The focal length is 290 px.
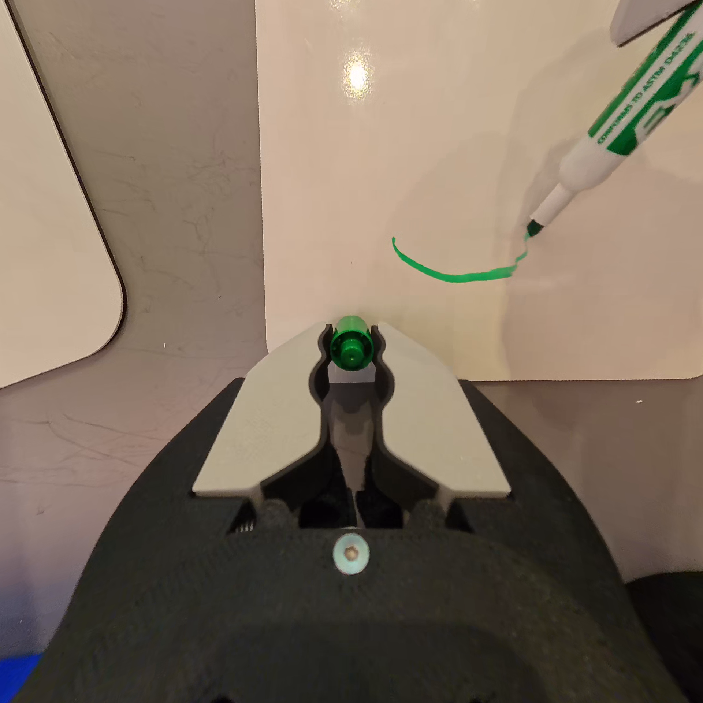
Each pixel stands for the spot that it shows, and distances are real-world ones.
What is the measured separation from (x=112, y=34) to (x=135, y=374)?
0.161 meters

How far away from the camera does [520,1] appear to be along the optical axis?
0.136 metres

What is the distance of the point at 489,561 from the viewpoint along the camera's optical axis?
48 millimetres

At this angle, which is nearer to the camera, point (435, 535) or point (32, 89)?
point (435, 535)

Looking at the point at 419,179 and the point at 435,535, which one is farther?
the point at 419,179

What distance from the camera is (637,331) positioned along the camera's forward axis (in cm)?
14.7

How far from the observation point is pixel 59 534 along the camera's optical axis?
155 mm

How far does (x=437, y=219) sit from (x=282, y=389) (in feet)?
0.369

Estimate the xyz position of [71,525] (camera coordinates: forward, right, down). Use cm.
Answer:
(15.5, -14.7, 9.2)

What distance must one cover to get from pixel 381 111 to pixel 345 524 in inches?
8.01

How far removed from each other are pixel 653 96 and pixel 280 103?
14.1 cm

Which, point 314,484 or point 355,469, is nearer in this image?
point 314,484

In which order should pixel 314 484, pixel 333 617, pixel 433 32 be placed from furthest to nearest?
pixel 433 32 > pixel 314 484 > pixel 333 617

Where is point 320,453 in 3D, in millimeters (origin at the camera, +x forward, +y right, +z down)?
(71, -7, 24)

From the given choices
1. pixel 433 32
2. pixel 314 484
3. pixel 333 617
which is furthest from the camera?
pixel 433 32

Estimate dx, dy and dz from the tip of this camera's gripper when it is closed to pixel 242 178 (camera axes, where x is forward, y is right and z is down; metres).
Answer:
(0.000, -0.054, -0.074)

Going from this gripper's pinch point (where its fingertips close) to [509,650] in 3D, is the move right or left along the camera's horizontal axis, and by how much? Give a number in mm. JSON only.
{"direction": "right", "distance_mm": 21}

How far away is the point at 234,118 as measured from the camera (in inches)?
5.57

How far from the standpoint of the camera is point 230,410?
3.20 inches

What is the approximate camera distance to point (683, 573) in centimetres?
15.2

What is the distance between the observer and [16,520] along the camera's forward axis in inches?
6.08

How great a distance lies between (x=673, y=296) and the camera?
145mm

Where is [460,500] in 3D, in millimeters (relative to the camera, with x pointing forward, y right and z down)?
(61, 23, 31)

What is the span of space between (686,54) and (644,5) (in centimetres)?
1.8

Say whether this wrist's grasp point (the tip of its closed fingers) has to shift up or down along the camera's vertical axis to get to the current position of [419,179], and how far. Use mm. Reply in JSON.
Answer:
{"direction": "up", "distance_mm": 72}

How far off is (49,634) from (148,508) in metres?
0.197

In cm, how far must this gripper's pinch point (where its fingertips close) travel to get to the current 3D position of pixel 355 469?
7.2
